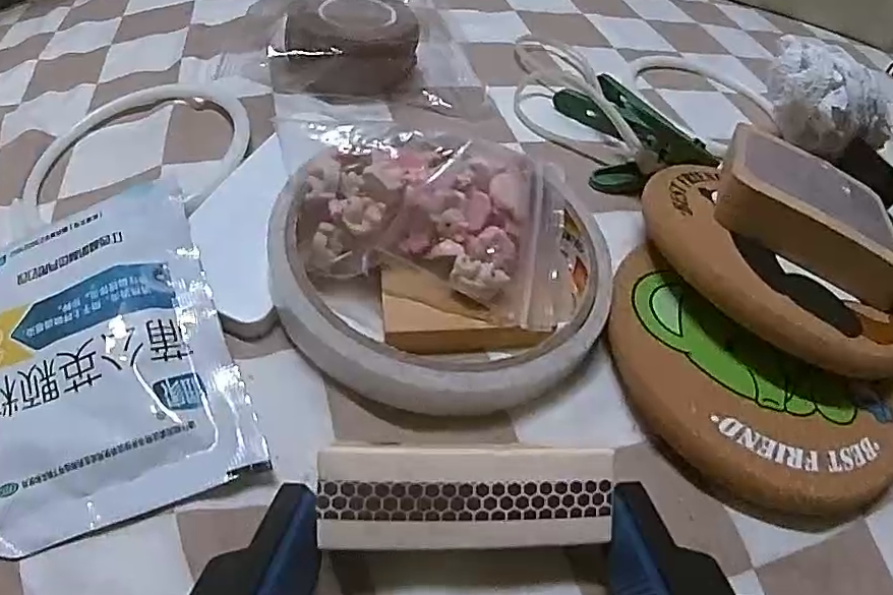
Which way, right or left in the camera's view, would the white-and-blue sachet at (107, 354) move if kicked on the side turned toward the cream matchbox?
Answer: left
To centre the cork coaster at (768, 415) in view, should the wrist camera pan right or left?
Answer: right
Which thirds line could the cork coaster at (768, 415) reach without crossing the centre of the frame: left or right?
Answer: right
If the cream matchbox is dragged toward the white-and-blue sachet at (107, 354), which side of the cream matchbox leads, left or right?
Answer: left
